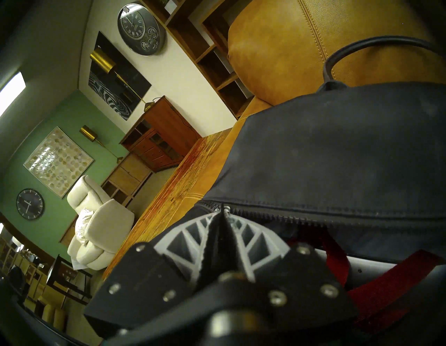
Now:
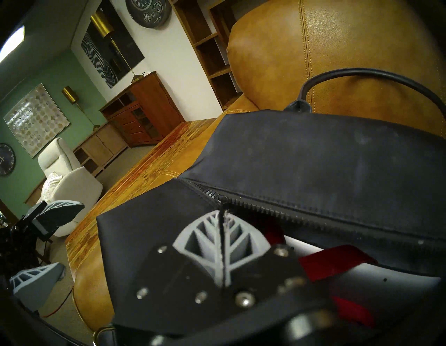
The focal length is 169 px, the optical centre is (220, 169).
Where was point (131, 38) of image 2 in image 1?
[135, 69]
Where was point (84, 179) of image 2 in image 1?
[115, 211]
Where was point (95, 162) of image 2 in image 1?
[124, 192]
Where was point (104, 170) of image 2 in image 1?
[133, 199]
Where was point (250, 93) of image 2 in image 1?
[262, 93]
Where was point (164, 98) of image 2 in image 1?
[177, 120]
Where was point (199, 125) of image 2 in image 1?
[216, 138]
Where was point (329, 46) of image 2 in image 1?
[337, 22]
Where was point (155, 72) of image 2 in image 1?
[164, 96]
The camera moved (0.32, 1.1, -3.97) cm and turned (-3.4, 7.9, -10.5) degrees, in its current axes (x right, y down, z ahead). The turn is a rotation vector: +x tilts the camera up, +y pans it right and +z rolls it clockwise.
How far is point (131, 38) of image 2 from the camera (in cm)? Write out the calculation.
Match in image 1: (135, 69)
Lens distortion: too large to triangulate
Depth by eye ≈ 189.1 cm
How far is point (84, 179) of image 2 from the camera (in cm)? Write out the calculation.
Match in image 1: (115, 211)
Lens distortion: too large to triangulate
Depth by eye ≈ 191.6 cm
